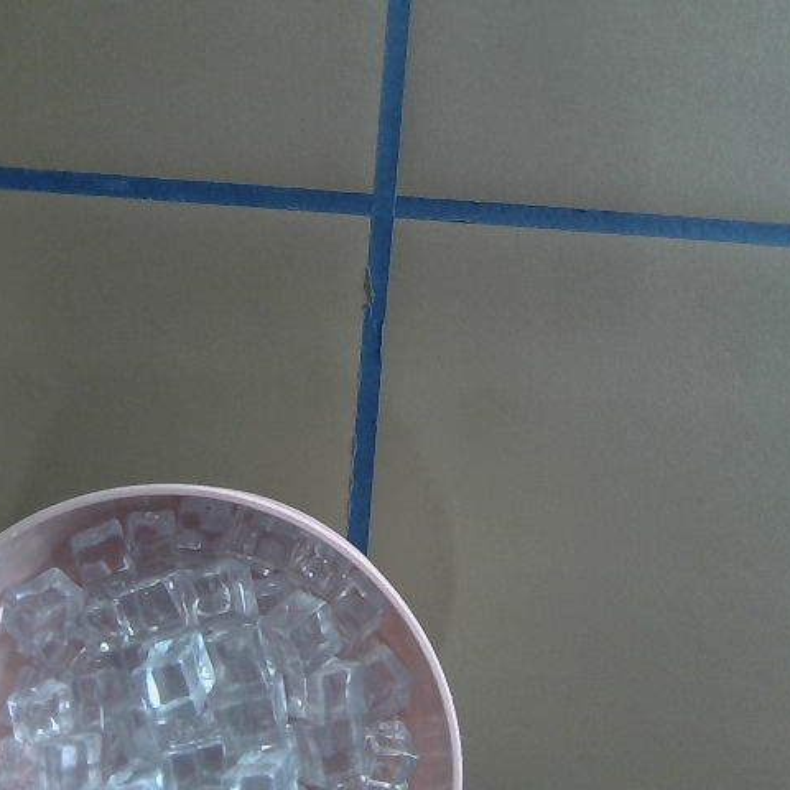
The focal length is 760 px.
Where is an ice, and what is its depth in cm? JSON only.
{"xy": [99, 547], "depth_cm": 31.0}
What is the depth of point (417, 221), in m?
0.349
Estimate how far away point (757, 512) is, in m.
0.356
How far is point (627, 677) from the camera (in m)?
0.360
